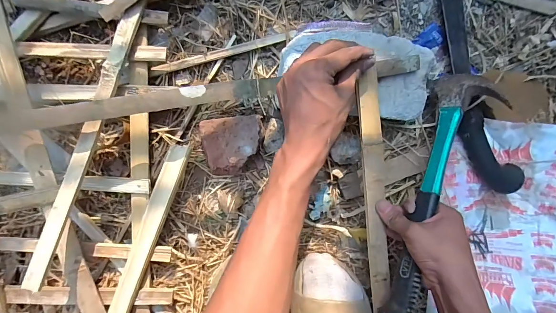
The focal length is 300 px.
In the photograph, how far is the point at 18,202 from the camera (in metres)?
0.35

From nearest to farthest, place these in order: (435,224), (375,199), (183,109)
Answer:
(435,224) → (375,199) → (183,109)

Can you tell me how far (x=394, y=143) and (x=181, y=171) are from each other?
0.31 metres

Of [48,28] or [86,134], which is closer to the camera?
[86,134]

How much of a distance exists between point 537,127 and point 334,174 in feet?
0.95

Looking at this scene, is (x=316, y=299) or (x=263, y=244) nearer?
(x=263, y=244)

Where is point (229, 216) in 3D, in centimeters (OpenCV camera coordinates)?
(-6.9, 8.6, 43.3)

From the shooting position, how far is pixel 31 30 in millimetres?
393

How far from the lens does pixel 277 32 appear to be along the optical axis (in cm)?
43.3

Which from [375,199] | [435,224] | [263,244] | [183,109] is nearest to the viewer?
[263,244]

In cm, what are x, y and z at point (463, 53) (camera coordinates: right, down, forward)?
(27.4, -15.1, 44.6)

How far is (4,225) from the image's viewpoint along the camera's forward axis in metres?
0.42

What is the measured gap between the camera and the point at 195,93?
337 mm

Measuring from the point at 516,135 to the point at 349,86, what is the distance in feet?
0.97

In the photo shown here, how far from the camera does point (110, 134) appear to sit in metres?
0.42

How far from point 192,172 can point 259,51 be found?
0.651 feet

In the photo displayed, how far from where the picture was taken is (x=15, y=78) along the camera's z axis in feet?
1.09

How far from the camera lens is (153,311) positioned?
0.42 meters

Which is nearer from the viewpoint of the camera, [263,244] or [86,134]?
[263,244]

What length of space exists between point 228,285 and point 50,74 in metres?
0.38

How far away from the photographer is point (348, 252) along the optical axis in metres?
0.46

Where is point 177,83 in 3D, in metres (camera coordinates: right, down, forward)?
(-0.141, -0.101, 0.423)

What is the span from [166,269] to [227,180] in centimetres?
15.3
